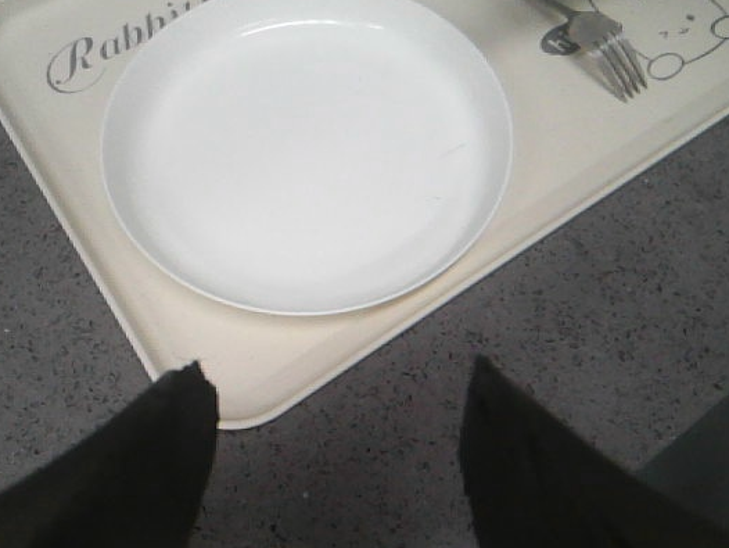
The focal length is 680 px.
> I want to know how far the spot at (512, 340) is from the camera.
28.2 centimetres.
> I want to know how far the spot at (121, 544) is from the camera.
8.4 centimetres.
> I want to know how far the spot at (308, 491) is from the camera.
25.4 centimetres.
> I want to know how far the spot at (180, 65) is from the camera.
33.3 centimetres.
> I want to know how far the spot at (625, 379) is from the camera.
27.6 centimetres.
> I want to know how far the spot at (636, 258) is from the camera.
29.9 centimetres.
